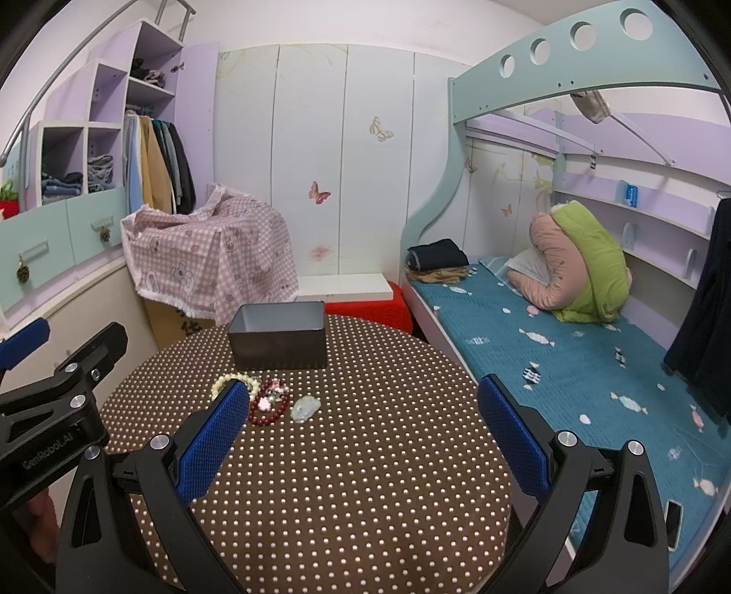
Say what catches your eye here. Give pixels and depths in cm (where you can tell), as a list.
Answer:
- cream bracelet [217,387]
- box [278,336]: 38.1 cm
- teal sheet [571,357]: 86.5 cm
- red bracelet [268,408]
- pendant [305,408]: 32.8 cm

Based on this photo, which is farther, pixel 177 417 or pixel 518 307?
pixel 518 307

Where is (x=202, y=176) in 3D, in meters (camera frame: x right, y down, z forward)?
(-0.903, -0.730, 1.310)

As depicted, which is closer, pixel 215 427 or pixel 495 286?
pixel 215 427

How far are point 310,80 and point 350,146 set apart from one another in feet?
1.615

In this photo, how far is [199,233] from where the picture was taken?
830 mm

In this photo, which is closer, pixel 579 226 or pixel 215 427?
pixel 215 427

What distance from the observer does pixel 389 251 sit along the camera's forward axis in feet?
5.662

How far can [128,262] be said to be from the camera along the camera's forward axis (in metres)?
0.801

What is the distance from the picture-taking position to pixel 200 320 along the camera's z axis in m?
0.971

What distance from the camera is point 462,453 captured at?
269 mm

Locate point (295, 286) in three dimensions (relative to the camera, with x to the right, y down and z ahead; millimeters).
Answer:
(-342, -97, 1466)

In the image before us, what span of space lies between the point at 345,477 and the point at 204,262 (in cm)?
84.2

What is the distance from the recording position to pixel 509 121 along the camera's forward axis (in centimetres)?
135.1

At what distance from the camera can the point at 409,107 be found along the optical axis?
1.350 m

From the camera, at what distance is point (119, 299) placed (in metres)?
0.769

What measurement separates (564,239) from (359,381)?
4.397ft

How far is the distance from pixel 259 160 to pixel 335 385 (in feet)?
4.872
